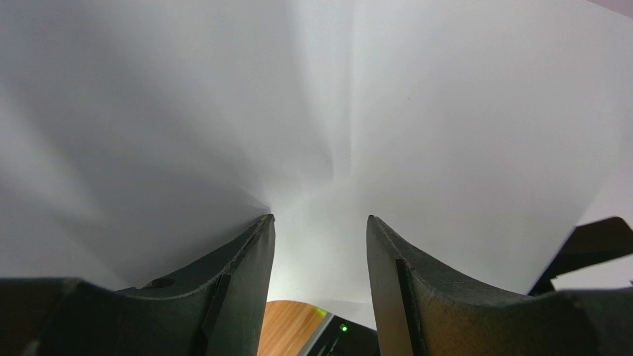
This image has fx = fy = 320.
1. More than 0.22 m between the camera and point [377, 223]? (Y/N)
N
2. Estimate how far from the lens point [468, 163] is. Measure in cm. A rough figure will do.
About 16 cm from the camera.
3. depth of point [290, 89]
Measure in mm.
Depth: 115 mm.
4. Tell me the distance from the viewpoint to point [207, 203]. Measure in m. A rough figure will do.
It's roughly 0.11 m from the lens.
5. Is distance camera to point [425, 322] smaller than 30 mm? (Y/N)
N
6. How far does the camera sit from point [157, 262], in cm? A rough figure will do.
Maybe 11 cm.
